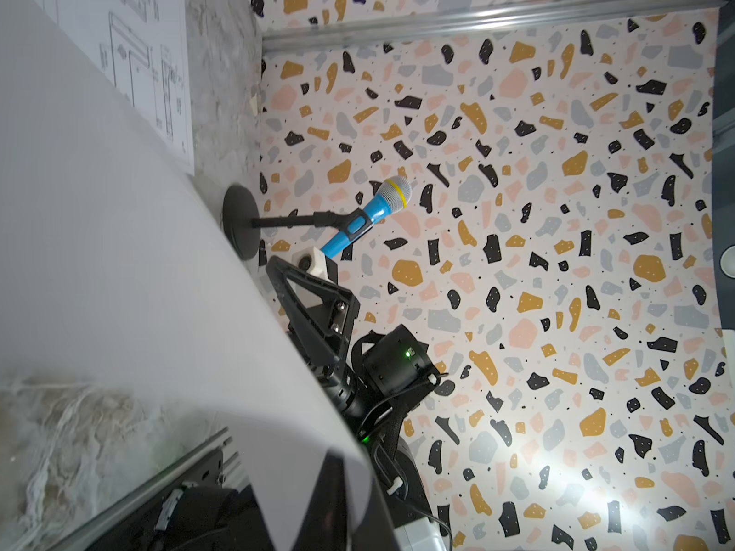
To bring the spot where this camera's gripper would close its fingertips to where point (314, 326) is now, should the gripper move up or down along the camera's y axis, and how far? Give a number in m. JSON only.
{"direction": "up", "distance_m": 0.020}

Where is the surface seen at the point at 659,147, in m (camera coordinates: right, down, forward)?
(0.599, -0.246, 0.694)

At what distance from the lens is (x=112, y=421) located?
23.7cm

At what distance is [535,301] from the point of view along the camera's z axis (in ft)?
2.190

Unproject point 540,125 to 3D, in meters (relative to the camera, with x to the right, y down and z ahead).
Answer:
(0.365, -0.297, 0.698)

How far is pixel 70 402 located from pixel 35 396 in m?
0.025

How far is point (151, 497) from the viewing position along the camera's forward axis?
10.57 inches

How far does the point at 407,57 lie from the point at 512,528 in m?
0.933

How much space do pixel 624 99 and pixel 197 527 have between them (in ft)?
3.240

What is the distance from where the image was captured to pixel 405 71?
0.698 m

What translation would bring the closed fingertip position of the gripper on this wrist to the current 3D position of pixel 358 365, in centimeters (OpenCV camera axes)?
(-0.4, 3.7, 23.8)

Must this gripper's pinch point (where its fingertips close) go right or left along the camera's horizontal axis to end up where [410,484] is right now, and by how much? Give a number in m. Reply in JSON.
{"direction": "right", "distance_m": 0.046}

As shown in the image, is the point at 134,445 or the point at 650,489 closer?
the point at 134,445

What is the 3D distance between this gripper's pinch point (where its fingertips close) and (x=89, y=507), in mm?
264

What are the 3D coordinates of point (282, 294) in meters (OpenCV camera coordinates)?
(-0.059, 0.013, 0.206)

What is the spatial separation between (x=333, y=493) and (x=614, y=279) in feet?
2.622

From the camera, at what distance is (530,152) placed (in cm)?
69.5

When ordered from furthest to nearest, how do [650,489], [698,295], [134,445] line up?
[698,295]
[650,489]
[134,445]

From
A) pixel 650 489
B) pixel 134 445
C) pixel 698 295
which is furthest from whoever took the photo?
pixel 698 295

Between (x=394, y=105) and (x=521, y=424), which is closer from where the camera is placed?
(x=521, y=424)

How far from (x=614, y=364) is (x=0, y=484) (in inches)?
34.30

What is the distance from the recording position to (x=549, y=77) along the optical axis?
27.58 inches

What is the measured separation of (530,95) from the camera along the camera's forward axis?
70.0cm

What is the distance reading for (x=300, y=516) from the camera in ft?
0.340

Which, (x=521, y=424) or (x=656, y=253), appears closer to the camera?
(x=521, y=424)

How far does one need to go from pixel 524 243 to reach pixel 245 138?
0.584 metres

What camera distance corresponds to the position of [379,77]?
69.6cm
